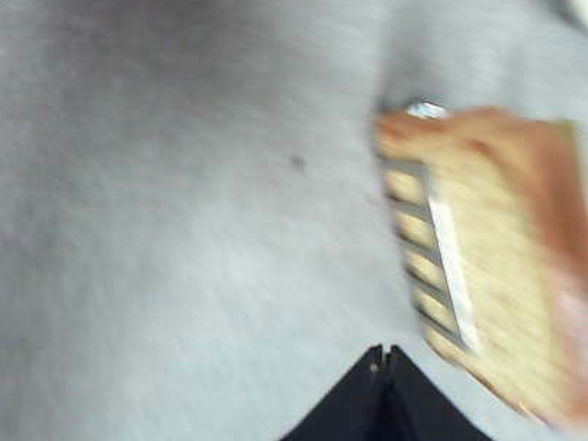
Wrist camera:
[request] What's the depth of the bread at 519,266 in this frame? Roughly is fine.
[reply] 20 centimetres
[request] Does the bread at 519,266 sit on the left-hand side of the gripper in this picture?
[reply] No
